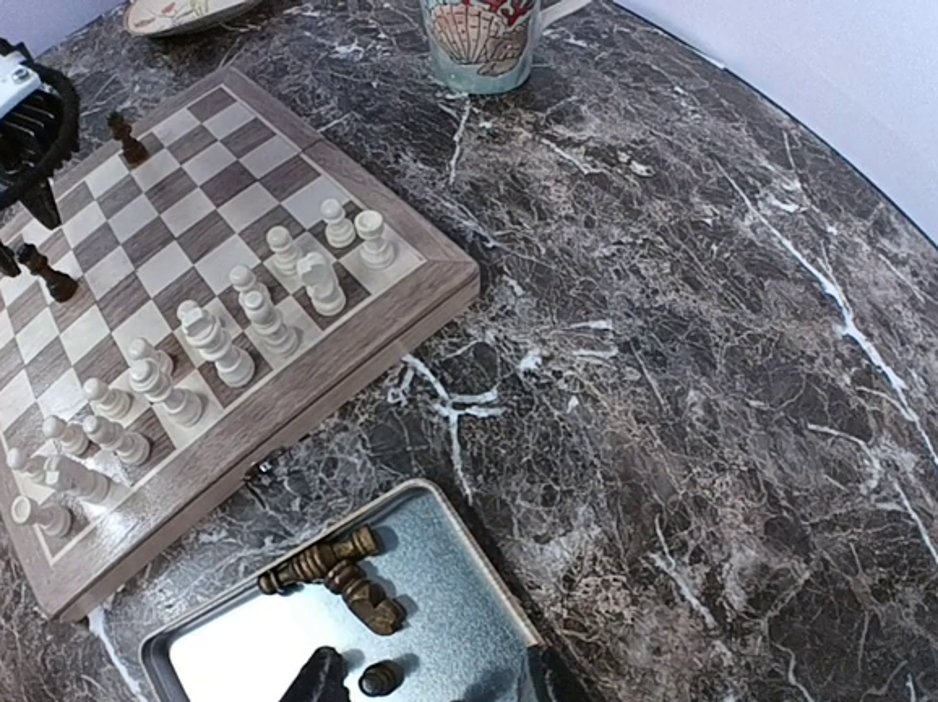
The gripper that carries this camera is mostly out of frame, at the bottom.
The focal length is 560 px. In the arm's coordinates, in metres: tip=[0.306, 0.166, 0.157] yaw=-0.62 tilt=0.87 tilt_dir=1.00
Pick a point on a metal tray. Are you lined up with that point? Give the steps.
Metal tray: pixel (221, 665)
Going straight down, the gripper lands at: (451, 645)
Gap right in the picture: about -0.109 m
Gap up in the picture: about -0.016 m
Picture right, in the arm's axes = (cos(yaw), sin(yaw)) = (cos(-0.62), sin(-0.62)) = (0.814, -0.581)
Picture up, in the arm's axes = (-sin(yaw), cos(yaw)) = (0.581, 0.814)
Move = gap right * picture right + gap up * picture up = -0.109 * (0.814, -0.581) + (-0.016) * (0.581, 0.814) = (-0.098, 0.050) m
Goal = tip + move = (0.306, 0.166) + (-0.098, 0.050) = (0.208, 0.216) m
Length of the move = sqrt((-0.098)^2 + 0.050^2) = 0.110 m
Lined up (within 0.02 m)? 0.110 >= 0.02, so no
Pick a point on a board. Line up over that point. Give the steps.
Board: pixel (151, 235)
Going straight down, the gripper lands at: (451, 645)
Gap right in the picture: about -0.179 m
Gap up in the picture: about 0.218 m
Picture right, in the arm's axes = (cos(yaw), sin(yaw)) = (cos(-0.62), sin(-0.62)) = (0.814, -0.581)
Picture up, in the arm's axes = (-sin(yaw), cos(yaw)) = (0.581, 0.814)
Move = gap right * picture right + gap up * picture up = -0.179 * (0.814, -0.581) + 0.218 * (0.581, 0.814) = (-0.019, 0.281) m
Goal = tip + move = (0.306, 0.166) + (-0.019, 0.281) = (0.287, 0.447) m
Length of the move = sqrt((-0.019)^2 + 0.281^2) = 0.282 m
Already lined up (within 0.02 m)? 0.282 >= 0.02, so no
